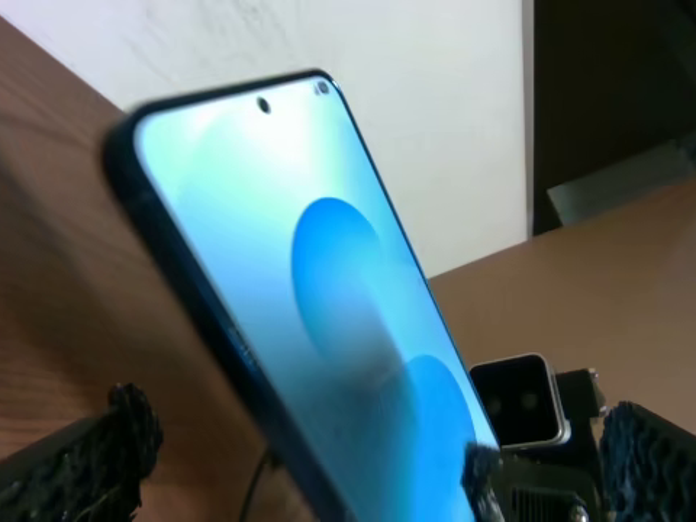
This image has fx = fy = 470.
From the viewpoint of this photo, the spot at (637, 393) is 77cm away.
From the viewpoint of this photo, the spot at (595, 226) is 87cm away.
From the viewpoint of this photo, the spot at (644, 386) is 76cm away.
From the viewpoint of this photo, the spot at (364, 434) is 11cm away.
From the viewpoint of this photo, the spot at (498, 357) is 88cm away.
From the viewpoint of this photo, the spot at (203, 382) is 39cm away.
